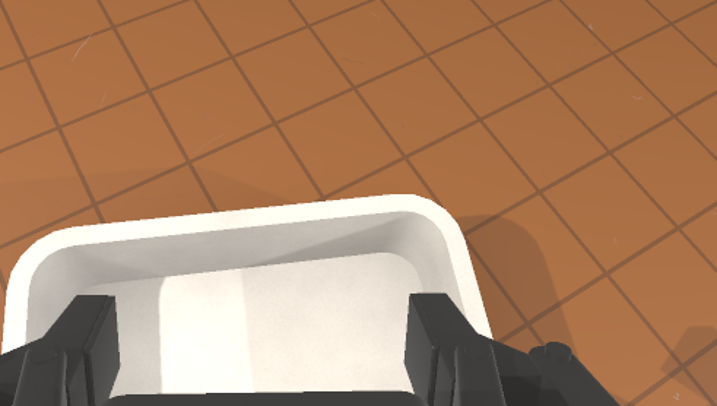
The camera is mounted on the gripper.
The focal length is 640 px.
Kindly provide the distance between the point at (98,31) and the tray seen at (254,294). 16.4 cm.
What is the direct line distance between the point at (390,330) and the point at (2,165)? 18.8 cm.
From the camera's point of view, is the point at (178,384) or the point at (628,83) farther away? The point at (628,83).
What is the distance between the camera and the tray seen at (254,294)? 26.6 cm.
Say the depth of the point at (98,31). 31.6 cm.
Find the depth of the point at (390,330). 26.8 cm.
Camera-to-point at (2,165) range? 27.7 cm.
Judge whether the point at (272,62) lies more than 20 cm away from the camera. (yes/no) Yes.
